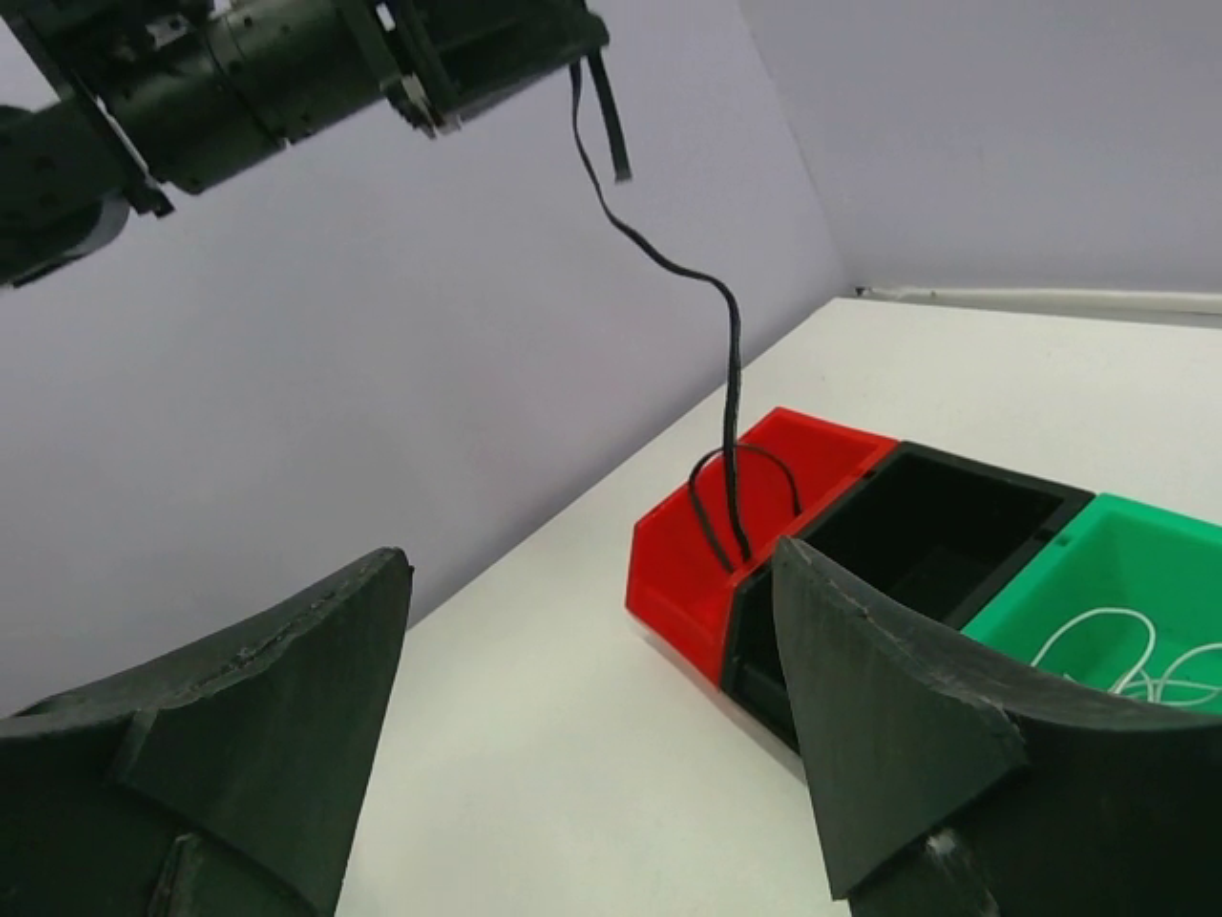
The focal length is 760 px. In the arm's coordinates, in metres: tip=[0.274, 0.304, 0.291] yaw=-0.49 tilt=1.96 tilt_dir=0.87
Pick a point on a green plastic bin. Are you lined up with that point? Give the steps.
Green plastic bin: pixel (1131, 554)
Where the gripper would land if lowered straight down: below the picture
Gap right in the picture ≈ 0.164 m
Gap up in the picture ≈ 0.159 m
Picture right, in the arm's axes = (cos(yaw), sin(yaw)) = (cos(-0.49), sin(-0.49)) = (0.882, -0.471)
Picture up, in the arm's axes = (-sin(yaw), cos(yaw)) = (0.471, 0.882)
Move = gap right · picture right + gap up · picture up = 0.164 · (0.882, -0.471) + 0.159 · (0.471, 0.882) = (0.220, 0.063) m
Goal = tip + move = (0.274, 0.304) + (0.220, 0.063) = (0.494, 0.367) m
Length of the move = √(0.220² + 0.063²) = 0.229 m
Lined up (within 0.02 m)? 0.229 ≥ 0.02, so no
